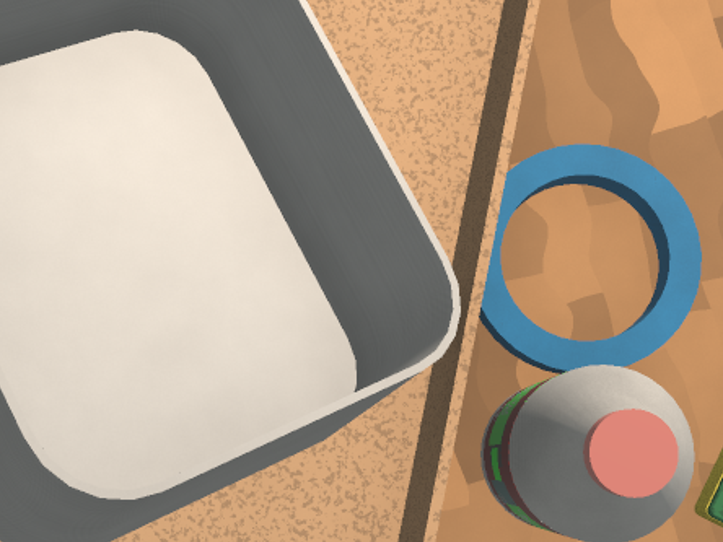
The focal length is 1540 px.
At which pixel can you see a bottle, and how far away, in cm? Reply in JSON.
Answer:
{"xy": [590, 454], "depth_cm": 52.8}

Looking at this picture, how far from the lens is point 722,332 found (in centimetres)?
72.4

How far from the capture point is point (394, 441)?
0.711 meters

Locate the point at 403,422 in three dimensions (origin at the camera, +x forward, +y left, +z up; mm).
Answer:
(713, -19, -70)

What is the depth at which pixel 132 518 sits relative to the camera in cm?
49.4

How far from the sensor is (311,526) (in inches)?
27.79

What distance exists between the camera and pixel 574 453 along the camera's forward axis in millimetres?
554

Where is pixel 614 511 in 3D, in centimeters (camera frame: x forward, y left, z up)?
(56.0, -9.1, -8.7)

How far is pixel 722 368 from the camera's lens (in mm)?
722

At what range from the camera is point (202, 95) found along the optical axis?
2.021 feet

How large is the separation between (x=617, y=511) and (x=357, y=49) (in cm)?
27.6

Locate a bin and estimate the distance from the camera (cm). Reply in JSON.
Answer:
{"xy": [126, 223], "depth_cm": 58.0}

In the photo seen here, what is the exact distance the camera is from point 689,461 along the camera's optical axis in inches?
22.85
